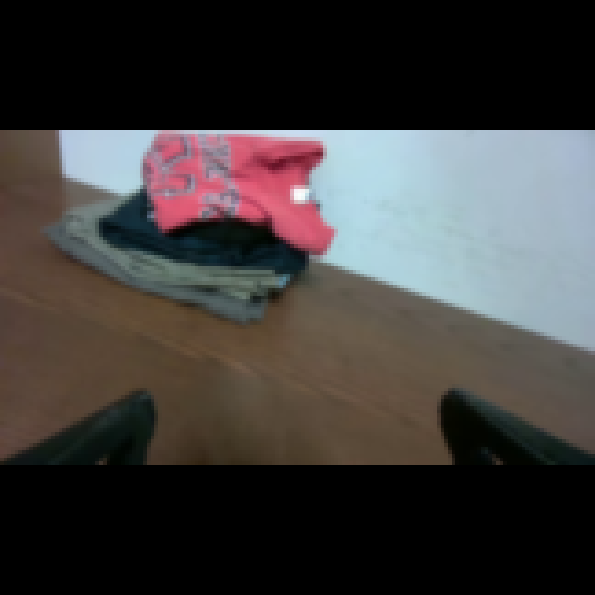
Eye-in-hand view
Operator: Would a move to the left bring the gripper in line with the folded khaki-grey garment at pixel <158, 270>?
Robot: yes
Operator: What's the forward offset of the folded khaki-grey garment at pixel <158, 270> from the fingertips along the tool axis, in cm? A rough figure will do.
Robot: About 29 cm along the axis.
